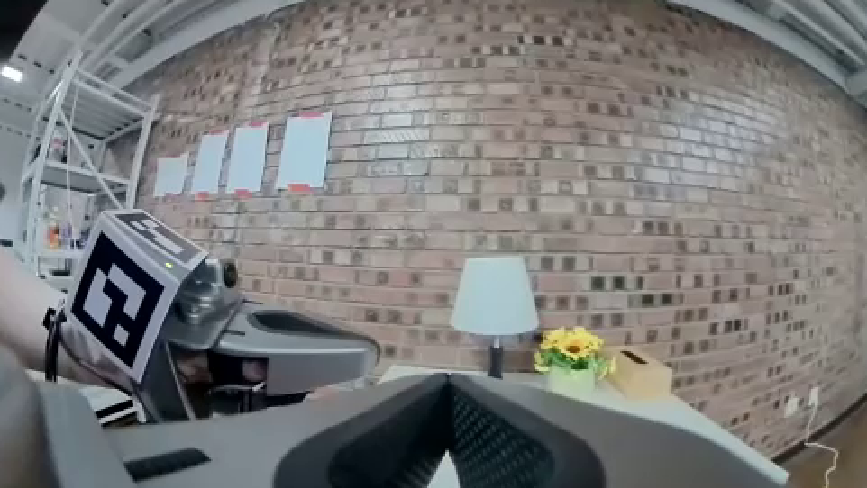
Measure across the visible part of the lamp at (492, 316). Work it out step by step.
Actual size: about 19.8 cm
Endpoints: (451, 316), (538, 316)
Apparent size = 538 - 451 = 87 px
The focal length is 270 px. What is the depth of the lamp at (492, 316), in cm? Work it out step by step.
Depth = focal length * actual size / apparent size = 270 * 19.8 / 87 = 61.4 cm
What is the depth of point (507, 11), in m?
0.895
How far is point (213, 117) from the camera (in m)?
0.987
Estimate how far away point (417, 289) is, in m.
0.835
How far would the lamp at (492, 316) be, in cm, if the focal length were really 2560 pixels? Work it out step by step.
Depth = focal length * actual size / apparent size = 2560 * 19.8 / 87 = 582.6 cm
